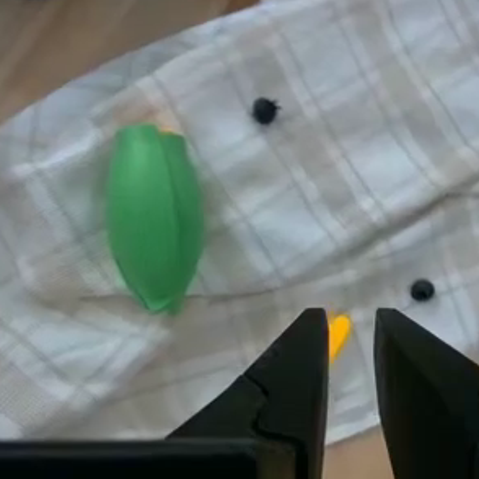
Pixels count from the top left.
Suppose the photo fades out column by column, beginning on the right. Is the green pod gone before the middle of the picture?
=> no
If the cloth at pixel <360, 193> were dragged vertically to the bottom of the photo, would the bottom-right quarter contain it?
=> yes
